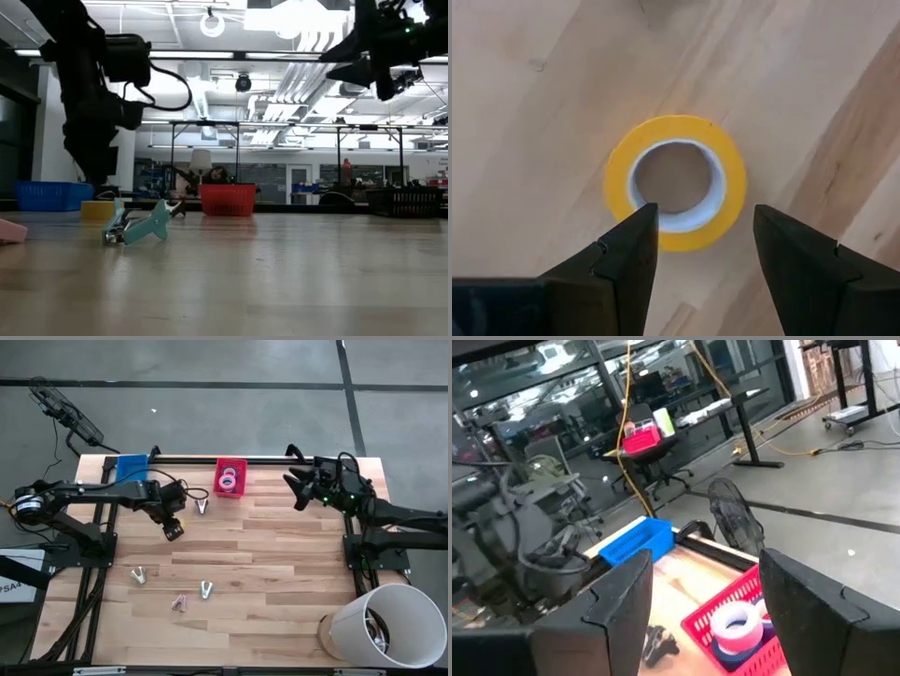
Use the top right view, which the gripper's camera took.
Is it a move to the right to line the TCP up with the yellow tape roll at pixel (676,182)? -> no
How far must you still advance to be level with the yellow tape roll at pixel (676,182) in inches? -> Around 2 in forward.
